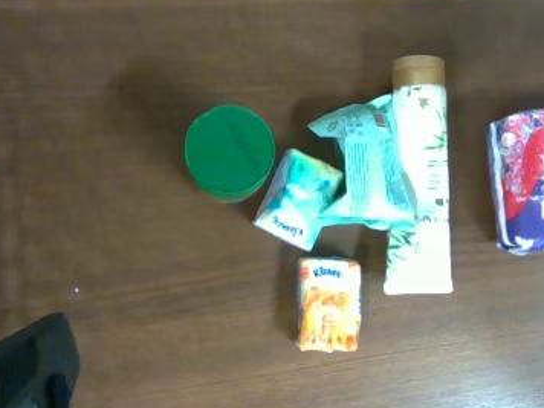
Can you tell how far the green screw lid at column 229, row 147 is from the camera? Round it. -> around 14 in
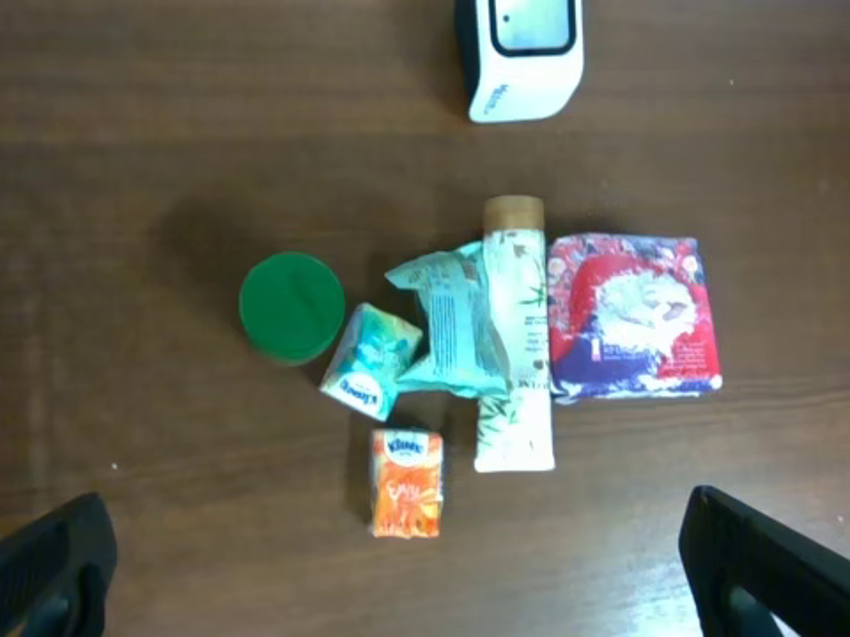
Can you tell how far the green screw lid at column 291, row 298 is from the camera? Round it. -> around 14 in
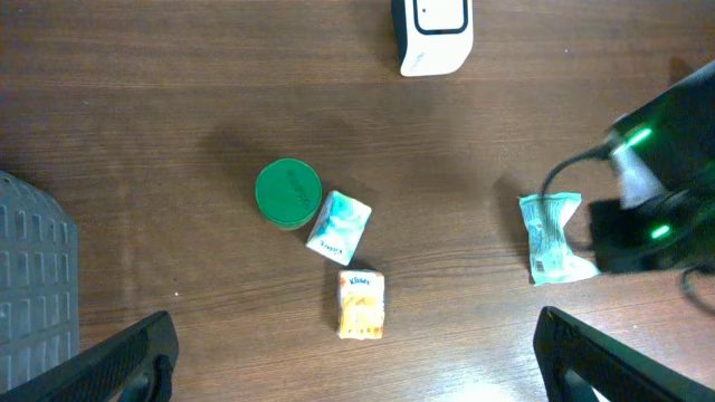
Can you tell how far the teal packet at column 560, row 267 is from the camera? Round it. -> around 19 in
